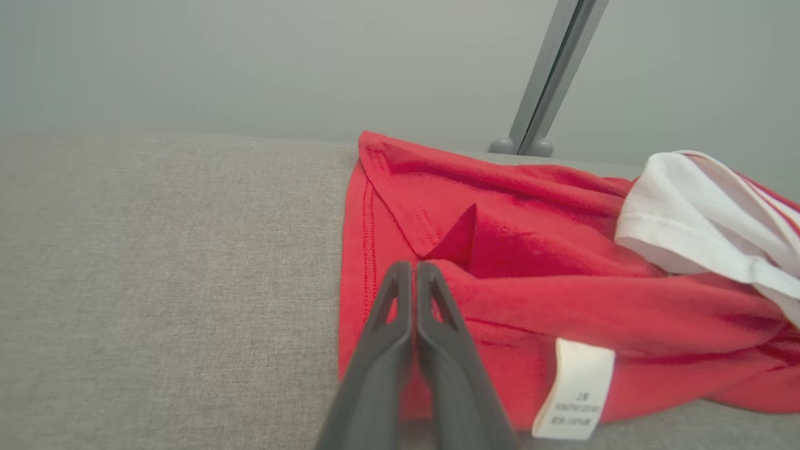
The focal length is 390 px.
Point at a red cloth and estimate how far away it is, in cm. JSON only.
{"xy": [491, 250], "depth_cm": 16.8}
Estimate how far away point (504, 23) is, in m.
0.495
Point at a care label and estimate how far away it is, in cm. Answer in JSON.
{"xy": [567, 417], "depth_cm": 11.8}
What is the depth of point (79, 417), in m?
0.127
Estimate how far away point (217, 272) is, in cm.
18.0
